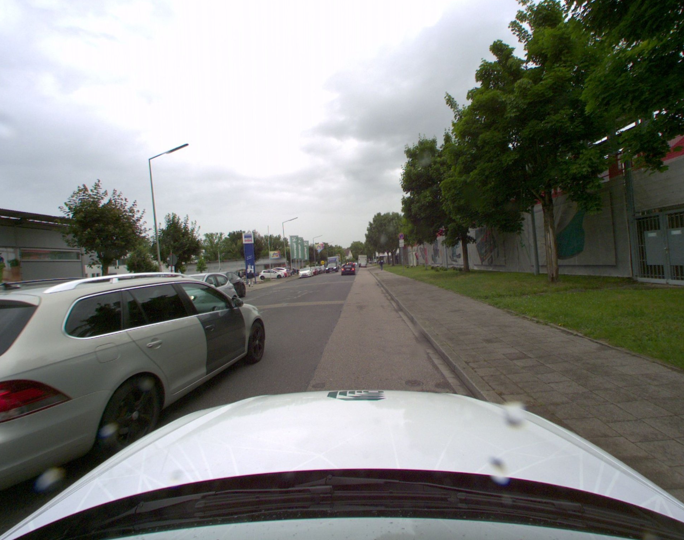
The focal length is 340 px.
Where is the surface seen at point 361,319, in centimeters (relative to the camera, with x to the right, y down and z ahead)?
(53, 127, 892)

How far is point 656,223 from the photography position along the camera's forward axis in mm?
9736

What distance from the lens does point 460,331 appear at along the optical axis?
641cm

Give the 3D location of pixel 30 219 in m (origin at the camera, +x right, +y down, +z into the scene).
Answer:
(-15.26, -2.48, 17.29)

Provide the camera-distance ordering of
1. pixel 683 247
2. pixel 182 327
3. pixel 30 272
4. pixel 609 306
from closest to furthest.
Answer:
pixel 182 327
pixel 609 306
pixel 683 247
pixel 30 272

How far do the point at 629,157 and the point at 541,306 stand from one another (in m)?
3.22

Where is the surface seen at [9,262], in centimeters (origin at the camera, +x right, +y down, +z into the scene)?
(-1574, -40, 1682)

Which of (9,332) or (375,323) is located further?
(375,323)

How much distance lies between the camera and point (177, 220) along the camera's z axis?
27.8 m

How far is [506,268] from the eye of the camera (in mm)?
20537

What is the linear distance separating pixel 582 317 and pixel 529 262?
42.3 ft

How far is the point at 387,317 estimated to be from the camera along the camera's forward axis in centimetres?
926

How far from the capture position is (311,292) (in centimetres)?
1843

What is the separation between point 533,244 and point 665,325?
11238 millimetres

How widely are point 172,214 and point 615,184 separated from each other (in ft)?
92.3

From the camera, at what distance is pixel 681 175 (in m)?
8.77

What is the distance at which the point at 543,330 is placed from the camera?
19.0 feet

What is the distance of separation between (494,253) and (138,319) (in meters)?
22.2

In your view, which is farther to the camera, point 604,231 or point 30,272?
point 30,272

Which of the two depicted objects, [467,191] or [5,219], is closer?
[467,191]

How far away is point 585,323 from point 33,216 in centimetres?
2244

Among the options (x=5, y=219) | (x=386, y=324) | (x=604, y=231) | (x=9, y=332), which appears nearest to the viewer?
(x=9, y=332)

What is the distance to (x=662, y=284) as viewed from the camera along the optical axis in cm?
948
